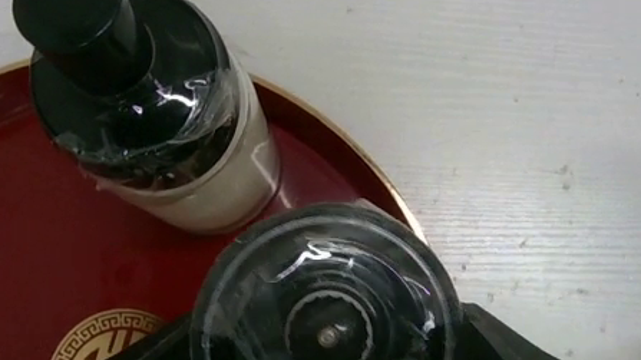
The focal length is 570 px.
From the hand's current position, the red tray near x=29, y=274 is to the left.
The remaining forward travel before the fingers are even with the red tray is 78mm.
